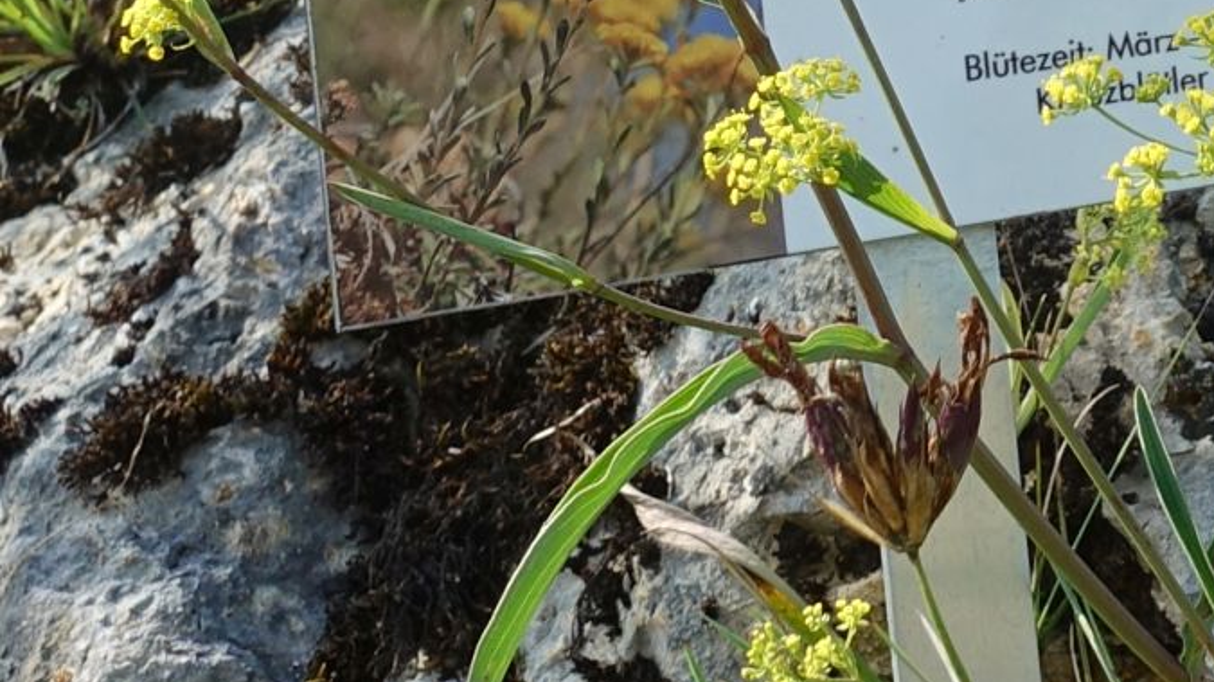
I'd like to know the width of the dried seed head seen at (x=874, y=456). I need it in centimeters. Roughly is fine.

4 cm.

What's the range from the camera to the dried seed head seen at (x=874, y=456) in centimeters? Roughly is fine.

40 cm.

